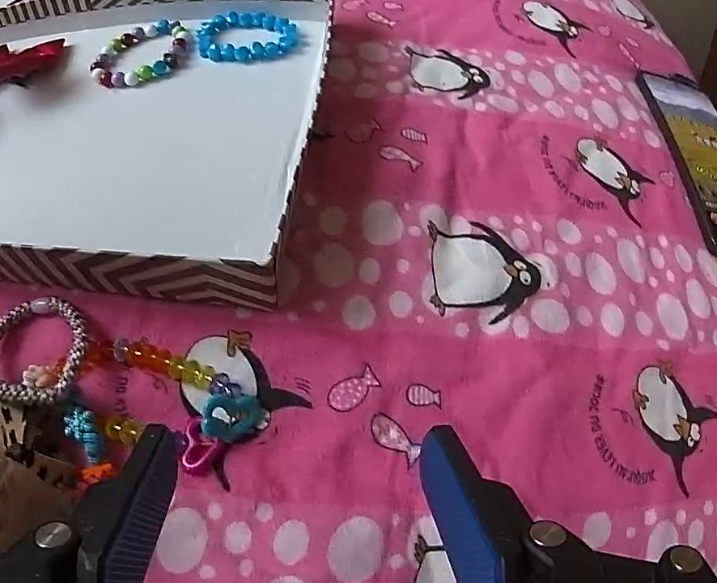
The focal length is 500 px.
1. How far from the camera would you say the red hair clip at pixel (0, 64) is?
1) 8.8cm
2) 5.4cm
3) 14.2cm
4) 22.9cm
4)
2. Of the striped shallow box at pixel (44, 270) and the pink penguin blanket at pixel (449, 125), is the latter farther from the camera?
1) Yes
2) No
1)
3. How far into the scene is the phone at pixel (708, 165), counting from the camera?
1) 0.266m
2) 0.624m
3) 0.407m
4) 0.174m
1)
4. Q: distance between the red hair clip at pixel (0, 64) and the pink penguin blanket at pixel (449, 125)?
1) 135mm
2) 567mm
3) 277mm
3)
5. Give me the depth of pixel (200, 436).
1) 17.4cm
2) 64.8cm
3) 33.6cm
1)
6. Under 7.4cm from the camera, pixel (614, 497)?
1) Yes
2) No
2)
